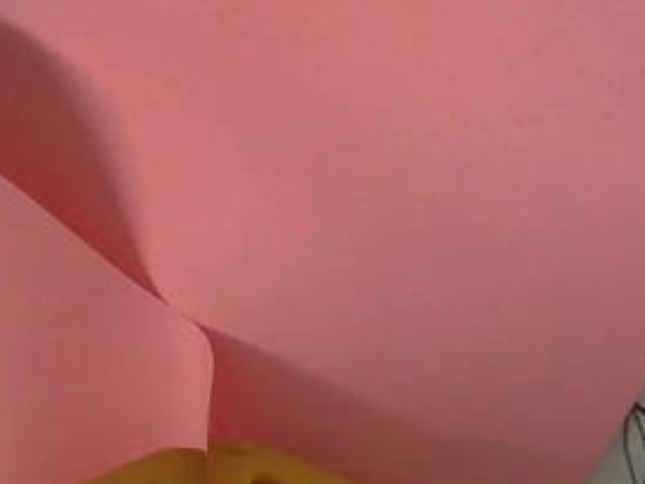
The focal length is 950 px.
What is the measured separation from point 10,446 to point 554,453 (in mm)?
57

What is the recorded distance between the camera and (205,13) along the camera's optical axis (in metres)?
0.11

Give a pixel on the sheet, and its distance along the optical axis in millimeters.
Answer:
(465, 80), 98 millimeters

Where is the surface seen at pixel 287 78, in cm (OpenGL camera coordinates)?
(-0.4, 1.8, -10.3)

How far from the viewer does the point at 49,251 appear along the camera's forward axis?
0.352ft

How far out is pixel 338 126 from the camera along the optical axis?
0.330 ft

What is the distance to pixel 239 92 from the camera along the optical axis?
0.10 m

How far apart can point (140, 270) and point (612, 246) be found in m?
0.05

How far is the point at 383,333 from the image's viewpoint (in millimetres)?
97

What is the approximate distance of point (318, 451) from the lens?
0.10 metres

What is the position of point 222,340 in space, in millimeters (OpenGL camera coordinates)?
(-11, -10, -102)

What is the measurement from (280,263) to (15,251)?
0.03 metres

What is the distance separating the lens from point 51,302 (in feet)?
0.35

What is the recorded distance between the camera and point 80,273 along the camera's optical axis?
106 mm
